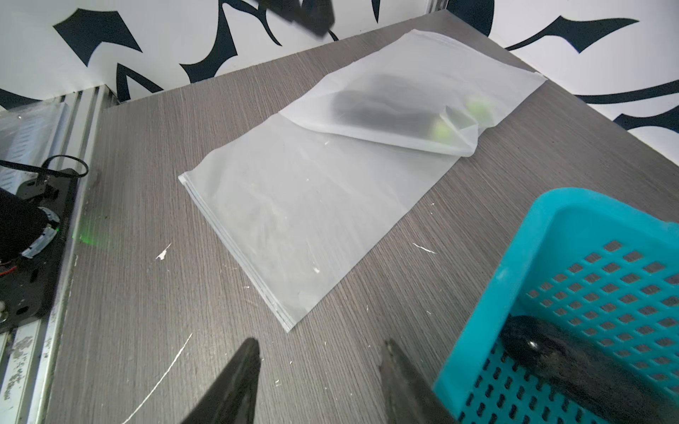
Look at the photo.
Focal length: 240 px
**Question:** Swinging the camera right or left: which one points it more at the basket at (492, 287)?
**Answer:** right

**Question:** If the eggplant at (543, 348) were slid right in the camera's view with the gripper held still, would the two get closer?
**Answer:** no

**Question:** If this picture were projected onto a screen, which side would the basket at (492, 287) be on for the audience in front: right or left?
**Answer:** right

